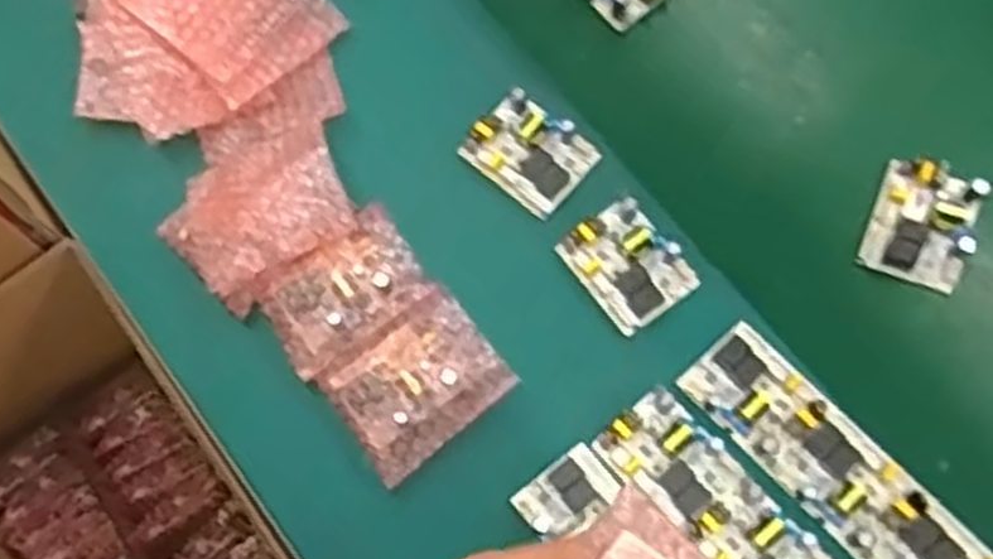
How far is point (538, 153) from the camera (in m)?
0.70
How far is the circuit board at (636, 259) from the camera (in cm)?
68.8
